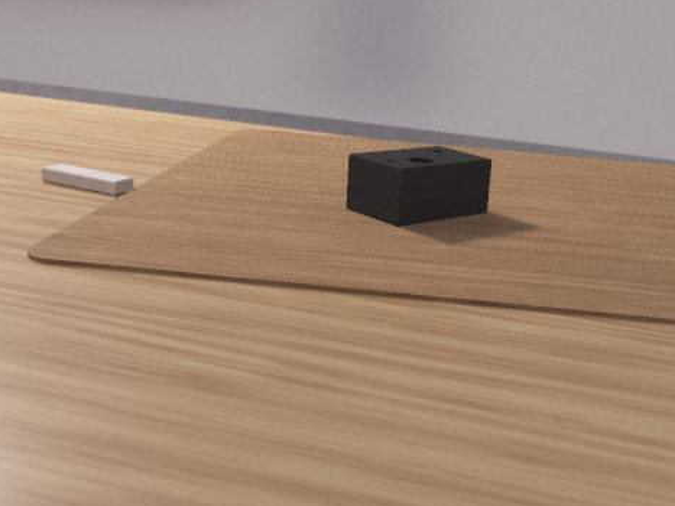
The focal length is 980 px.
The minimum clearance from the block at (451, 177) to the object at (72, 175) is 134 millimetres.
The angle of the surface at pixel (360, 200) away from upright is 0 deg.
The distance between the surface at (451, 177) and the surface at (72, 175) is 234 millimetres.
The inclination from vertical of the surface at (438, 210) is 0 deg.
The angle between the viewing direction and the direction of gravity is 74 deg.
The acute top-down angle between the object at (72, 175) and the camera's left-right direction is 30 deg.
